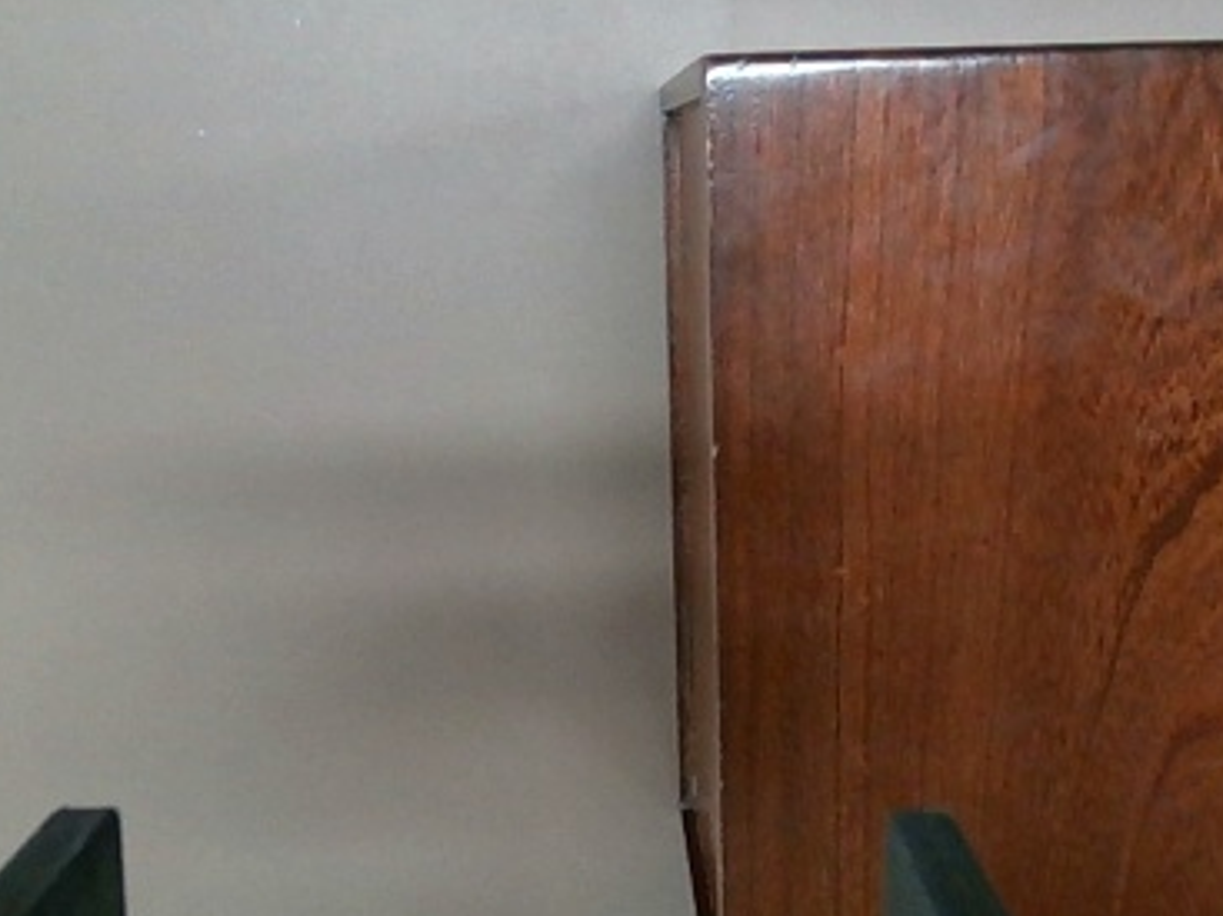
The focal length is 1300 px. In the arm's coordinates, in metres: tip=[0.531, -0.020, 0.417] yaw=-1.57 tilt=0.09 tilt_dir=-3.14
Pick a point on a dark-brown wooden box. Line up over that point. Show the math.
Dark-brown wooden box: at (1121, 381)
Where the gripper would land: (564, 323)
Offset right in the picture ≈ 0.166 m
Offset up in the picture ≈ 0.013 m (measured in the arm's xy plane; from this camera angle, the point appears below the landing spot)
Picture right, in the arm's axes = (cos(yaw), sin(yaw)) = (cos(-1.57), sin(-1.57)) = (0.001, -1.000)
Picture up, in the arm's axes = (-sin(yaw), cos(yaw)) = (1.000, 0.001)
Move = offset right × picture right + offset up × picture up = 0.166 × (0.001, -1.000) + 0.013 × (1.000, 0.001) = (0.013, -0.166) m
Target = tip + move = (0.531, -0.020) + (0.013, -0.166) = (0.544, -0.186) m
Length of the move = √(0.013² + (-0.166)²) = 0.167 m
Already lined up (within 0.02 m)? 0.167 ≥ 0.02, so no
